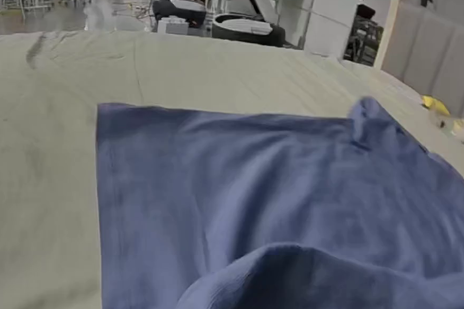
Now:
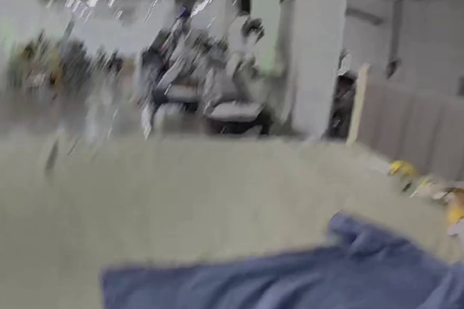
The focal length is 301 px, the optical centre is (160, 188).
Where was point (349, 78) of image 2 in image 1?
[369, 11]
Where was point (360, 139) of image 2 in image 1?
[386, 69]
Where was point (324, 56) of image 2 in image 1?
out of view
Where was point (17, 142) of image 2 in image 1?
out of view
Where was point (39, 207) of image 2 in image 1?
[12, 96]
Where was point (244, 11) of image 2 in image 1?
out of view
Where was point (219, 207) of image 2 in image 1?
[243, 103]
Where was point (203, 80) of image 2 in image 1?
out of view
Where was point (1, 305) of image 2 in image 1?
out of view
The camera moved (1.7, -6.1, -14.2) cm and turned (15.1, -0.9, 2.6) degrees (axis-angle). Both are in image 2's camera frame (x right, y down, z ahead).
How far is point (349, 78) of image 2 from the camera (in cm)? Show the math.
In image 1: (369, 11)
Lens distortion: too large to triangulate
Estimated depth ≈ 343.0 cm
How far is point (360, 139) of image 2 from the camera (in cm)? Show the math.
In image 1: (386, 69)
Lens distortion: too large to triangulate
Estimated depth ≈ 123.4 cm
